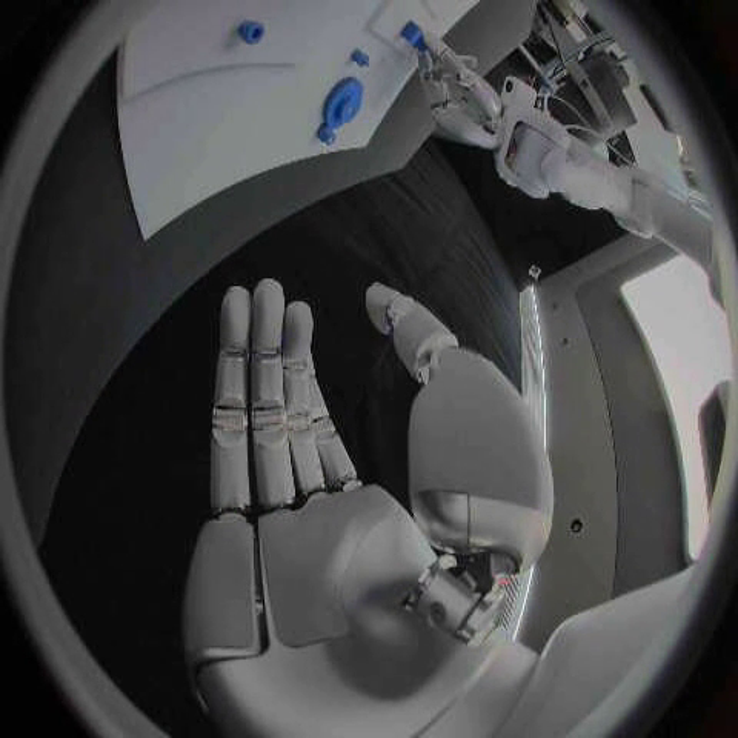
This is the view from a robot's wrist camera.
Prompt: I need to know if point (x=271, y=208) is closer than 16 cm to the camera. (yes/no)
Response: no

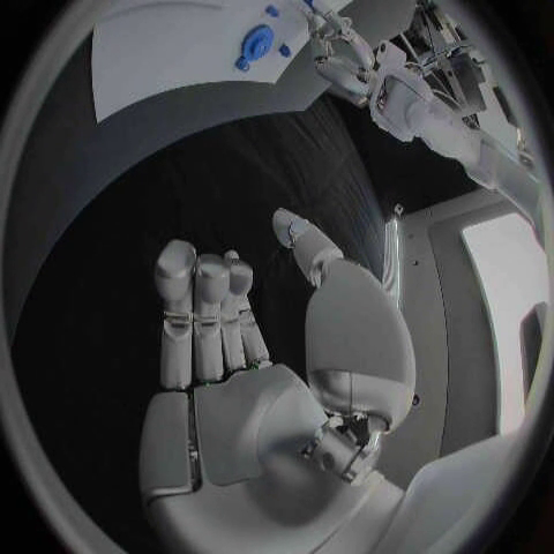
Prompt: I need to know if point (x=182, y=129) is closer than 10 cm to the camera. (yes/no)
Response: no

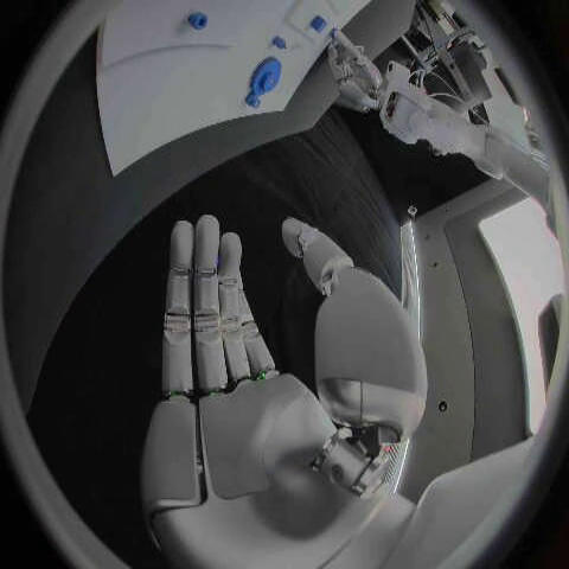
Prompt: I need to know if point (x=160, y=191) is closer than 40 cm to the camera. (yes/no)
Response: yes

